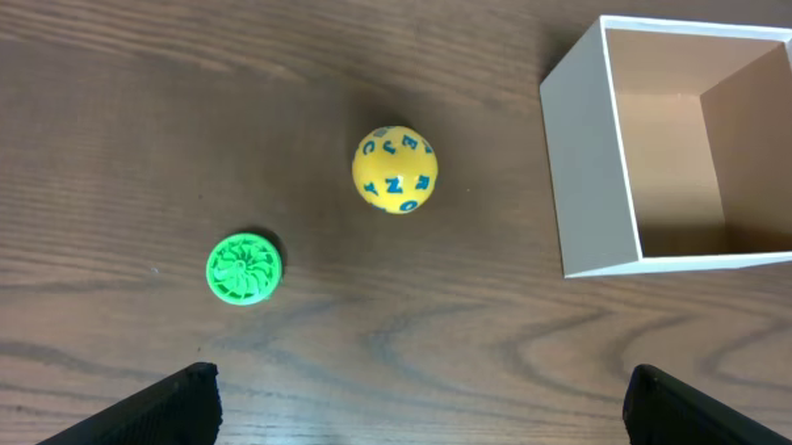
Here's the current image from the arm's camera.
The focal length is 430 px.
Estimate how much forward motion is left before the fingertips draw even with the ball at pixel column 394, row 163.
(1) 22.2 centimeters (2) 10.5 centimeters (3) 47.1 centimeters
1

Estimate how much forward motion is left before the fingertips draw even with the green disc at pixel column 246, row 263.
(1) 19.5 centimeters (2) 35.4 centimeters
1

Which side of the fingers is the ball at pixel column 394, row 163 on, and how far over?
left: 1.5 centimeters

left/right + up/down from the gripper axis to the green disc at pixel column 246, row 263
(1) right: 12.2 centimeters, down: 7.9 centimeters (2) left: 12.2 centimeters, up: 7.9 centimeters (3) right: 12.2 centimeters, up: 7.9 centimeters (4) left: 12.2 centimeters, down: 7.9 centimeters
4

